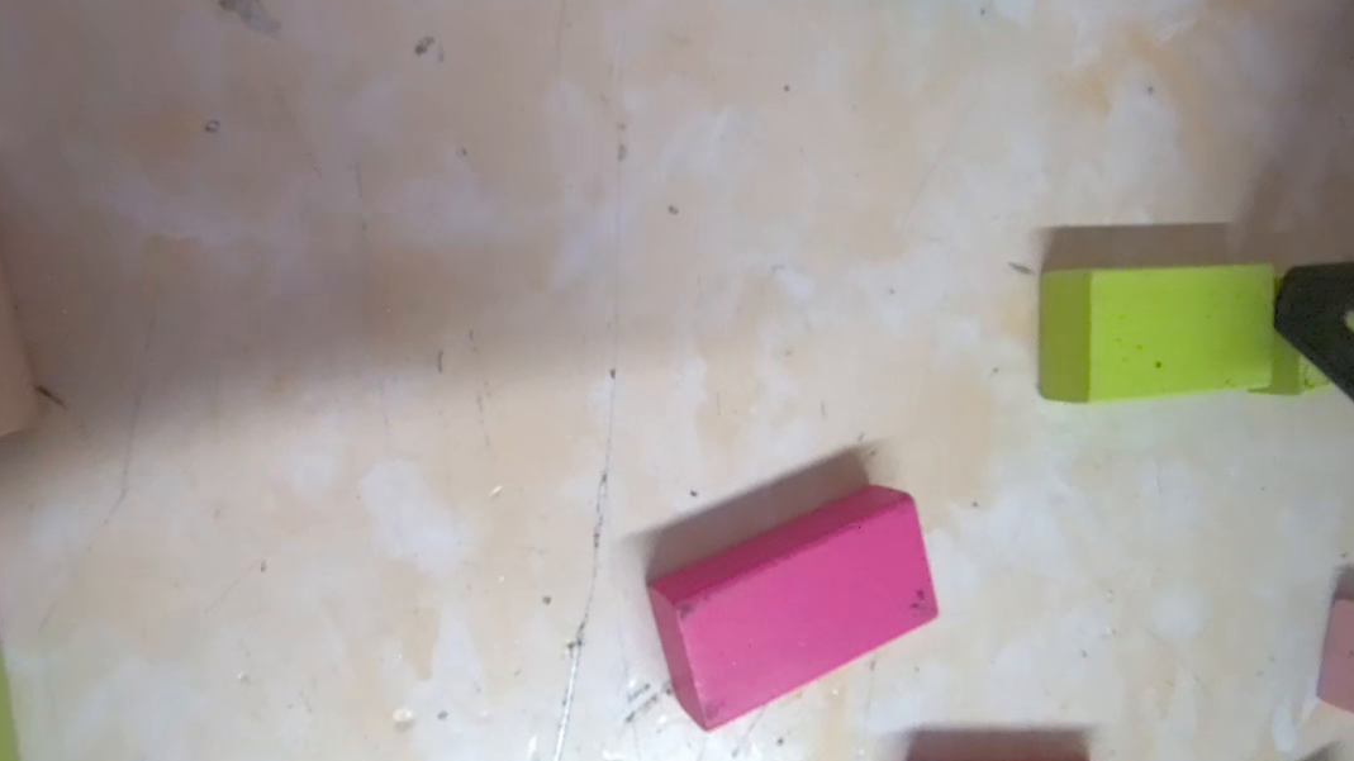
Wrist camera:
The range from the camera to the magenta brick at (771, 613) is 18 cm.
The real-world width of the magenta brick at (771, 613) is close to 3 cm.
End to end, the magenta brick at (771, 613) spans about 6 cm.
